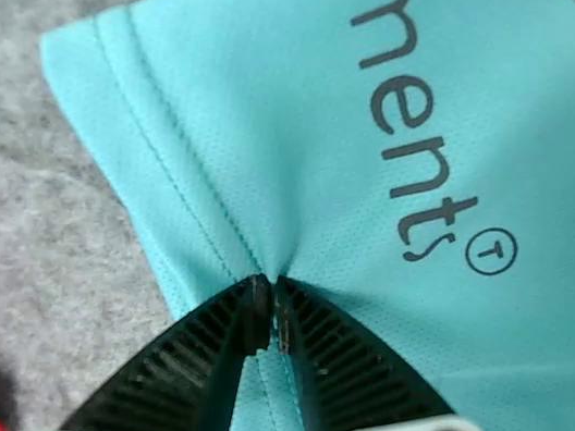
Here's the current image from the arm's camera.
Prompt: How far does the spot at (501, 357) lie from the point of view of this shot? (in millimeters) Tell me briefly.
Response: 125 millimeters from the camera.

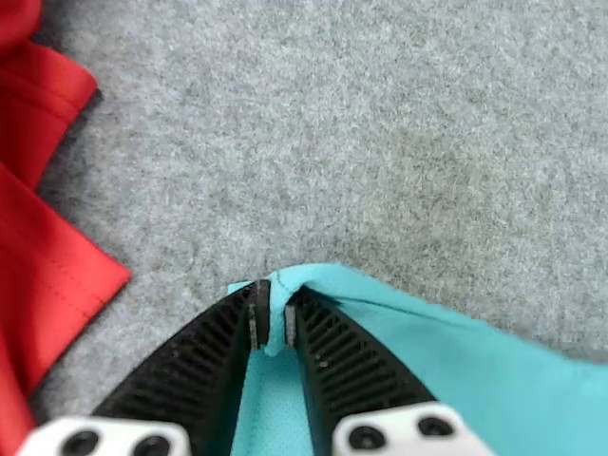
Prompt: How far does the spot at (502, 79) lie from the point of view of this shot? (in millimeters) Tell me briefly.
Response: 197 millimeters from the camera.

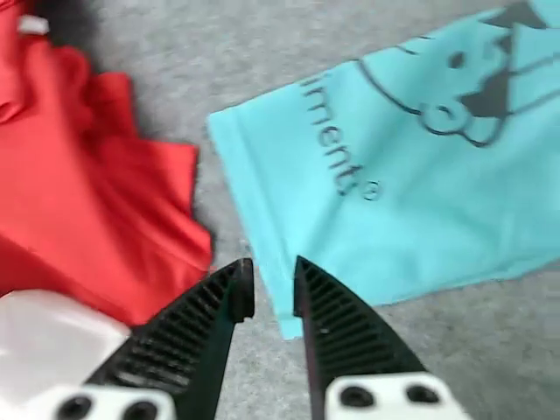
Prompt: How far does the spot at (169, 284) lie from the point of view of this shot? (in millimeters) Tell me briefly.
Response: 239 millimeters from the camera.

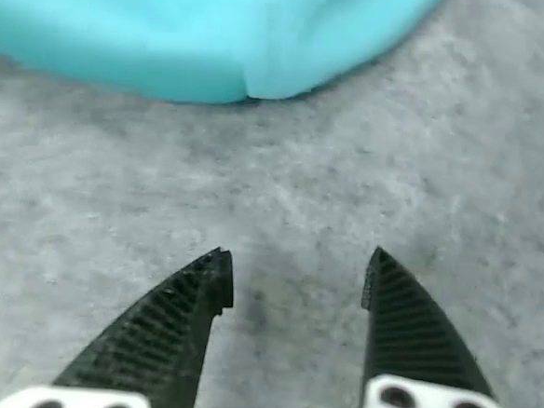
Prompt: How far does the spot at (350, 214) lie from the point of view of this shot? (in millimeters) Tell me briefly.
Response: 143 millimeters from the camera.

